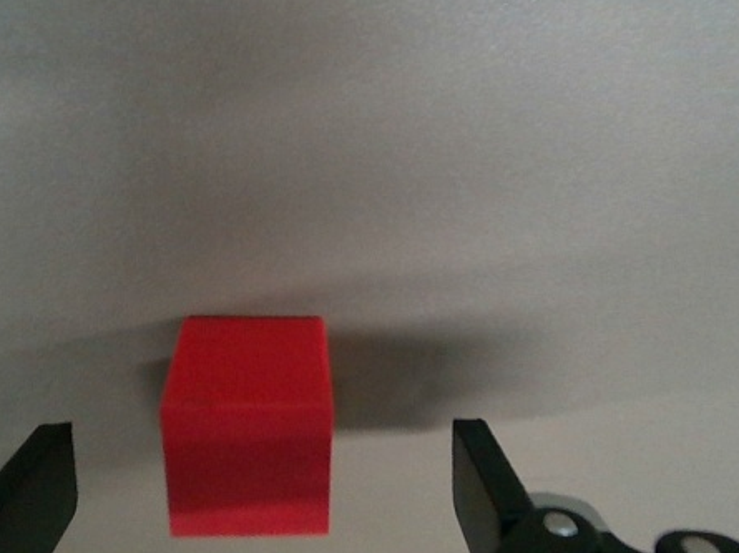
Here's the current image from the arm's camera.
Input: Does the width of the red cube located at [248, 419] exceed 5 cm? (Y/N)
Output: N
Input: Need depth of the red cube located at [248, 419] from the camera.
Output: about 5 in
